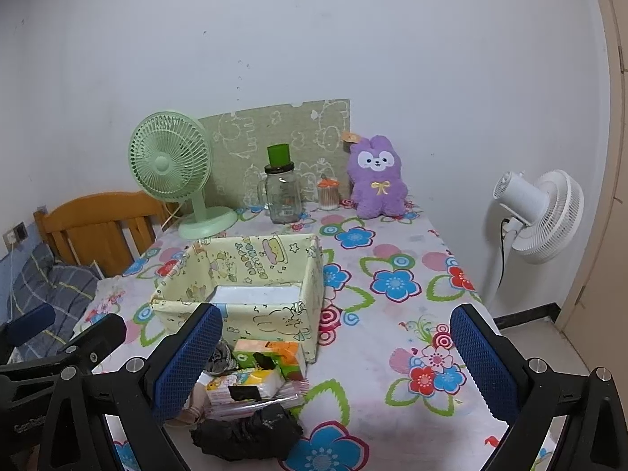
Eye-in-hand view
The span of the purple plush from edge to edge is 12.0 centimetres.
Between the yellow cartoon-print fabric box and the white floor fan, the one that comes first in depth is the yellow cartoon-print fabric box.
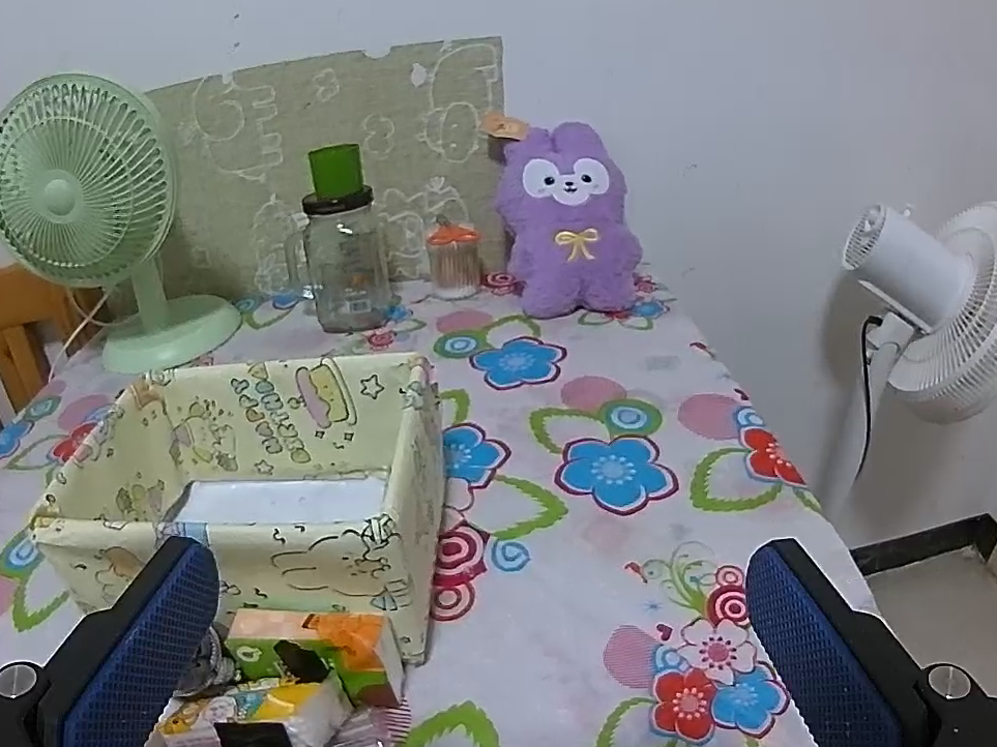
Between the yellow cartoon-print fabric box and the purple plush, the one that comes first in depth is the yellow cartoon-print fabric box.
